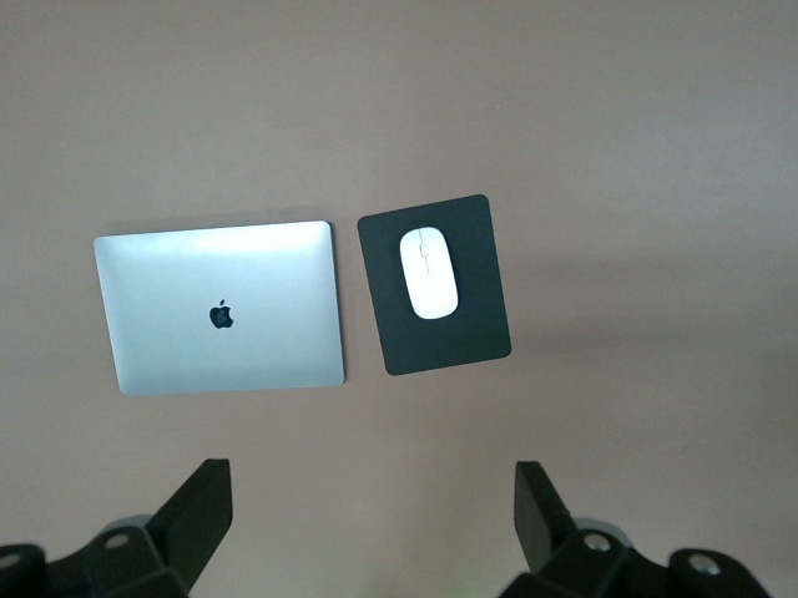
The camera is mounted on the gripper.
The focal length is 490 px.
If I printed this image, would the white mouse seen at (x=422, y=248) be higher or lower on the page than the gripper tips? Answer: Higher.
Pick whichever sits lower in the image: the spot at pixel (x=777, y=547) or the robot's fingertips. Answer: The spot at pixel (x=777, y=547).
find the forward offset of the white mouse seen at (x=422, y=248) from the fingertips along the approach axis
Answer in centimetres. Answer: 42.8 centimetres.
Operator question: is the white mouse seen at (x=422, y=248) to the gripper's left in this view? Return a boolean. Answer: False
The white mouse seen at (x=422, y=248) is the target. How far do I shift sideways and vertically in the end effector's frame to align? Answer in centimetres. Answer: Right by 3.3 centimetres, up by 9.2 centimetres.
